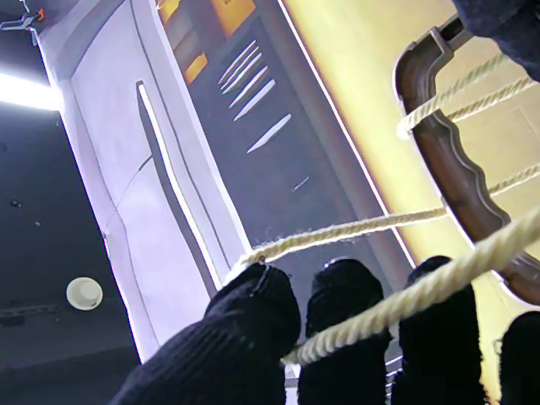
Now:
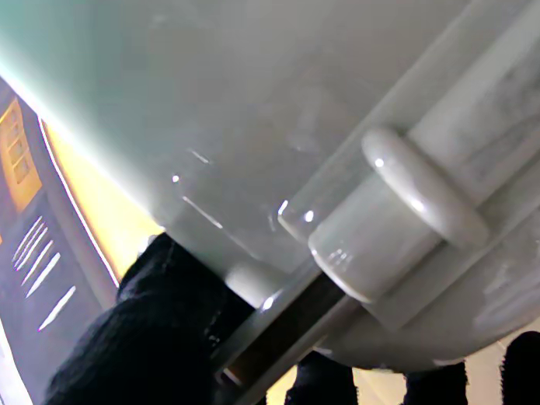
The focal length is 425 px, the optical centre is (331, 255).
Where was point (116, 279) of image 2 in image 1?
[340, 111]
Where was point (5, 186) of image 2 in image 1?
[209, 5]
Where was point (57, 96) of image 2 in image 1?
out of view
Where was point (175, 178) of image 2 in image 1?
out of view
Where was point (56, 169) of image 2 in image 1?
out of view
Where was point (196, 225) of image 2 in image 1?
out of view
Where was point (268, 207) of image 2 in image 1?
out of view
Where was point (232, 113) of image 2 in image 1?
out of view
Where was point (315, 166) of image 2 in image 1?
out of view
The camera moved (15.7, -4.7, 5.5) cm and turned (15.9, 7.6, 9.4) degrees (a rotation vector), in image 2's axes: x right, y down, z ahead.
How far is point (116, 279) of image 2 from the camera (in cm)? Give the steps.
In image 1: (340, 111)
Lens distortion: small
With the camera's turn undone = (340, 111) rotated by (-15.9, -7.6, -9.4) degrees = (271, 238)
Disparity in x = 271 - 116 = 155 px
Pixels from centre = 271 - 331 = -60 px
Depth = (focal length · move right - pixels from centre · move ahead) / disparity = (425 · 15.7 - (-60) · 5.5) / 155 = (6672.5 - (-330)) / 155 = 7002.5 / 155 = 45.2 cm
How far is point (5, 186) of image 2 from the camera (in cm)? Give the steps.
In image 1: (209, 5)
Lens distortion: small
With the camera's turn undone = (209, 5) rotated by (-15.9, -7.6, -9.4) degrees = (134, 161)
Disparity in x = 134 - 5 = 129 px
Pixels from centre = 134 - 331 = -197 px
Depth = (focal length · move right - pixels from centre · move ahead) / disparity = (425 · 15.7 - (-197) · 5.5) / 129 = (6672.5 - (-1083.5)) / 129 = 7756 / 129 = 60.1 cm
